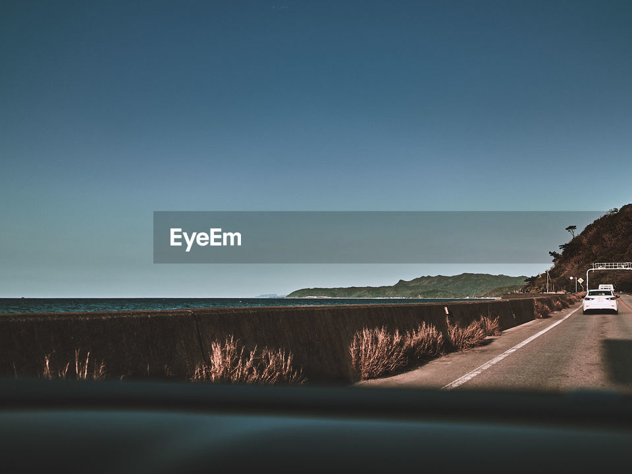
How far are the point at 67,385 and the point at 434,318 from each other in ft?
41.1

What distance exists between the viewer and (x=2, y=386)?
291 centimetres

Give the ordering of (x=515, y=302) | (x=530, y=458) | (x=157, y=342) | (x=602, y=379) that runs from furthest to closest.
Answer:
(x=515, y=302)
(x=602, y=379)
(x=157, y=342)
(x=530, y=458)

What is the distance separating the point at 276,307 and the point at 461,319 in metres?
9.89

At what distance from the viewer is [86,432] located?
223cm

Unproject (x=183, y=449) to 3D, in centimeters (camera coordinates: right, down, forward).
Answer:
(-50, 80, 211)

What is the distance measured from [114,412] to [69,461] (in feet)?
1.92

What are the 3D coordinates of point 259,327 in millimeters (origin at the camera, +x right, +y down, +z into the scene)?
(-794, 1274, 7996)

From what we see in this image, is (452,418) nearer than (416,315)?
Yes

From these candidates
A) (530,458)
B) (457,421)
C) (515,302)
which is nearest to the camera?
(530,458)

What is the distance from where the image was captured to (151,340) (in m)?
5.95

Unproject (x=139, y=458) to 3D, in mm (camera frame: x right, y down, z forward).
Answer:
(-639, 801, 2031)

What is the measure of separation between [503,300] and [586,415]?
24.0 meters

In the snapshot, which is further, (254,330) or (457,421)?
(254,330)

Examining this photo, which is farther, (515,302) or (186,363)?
(515,302)

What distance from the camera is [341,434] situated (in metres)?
2.34

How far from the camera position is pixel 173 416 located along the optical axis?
2494 millimetres

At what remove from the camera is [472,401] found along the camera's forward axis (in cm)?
308

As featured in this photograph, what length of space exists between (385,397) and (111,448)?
60.9 inches

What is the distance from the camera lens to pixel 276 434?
2295 millimetres

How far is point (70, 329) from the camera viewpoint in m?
5.06

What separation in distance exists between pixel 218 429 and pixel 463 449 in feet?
3.13

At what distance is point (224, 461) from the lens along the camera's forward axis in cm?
201
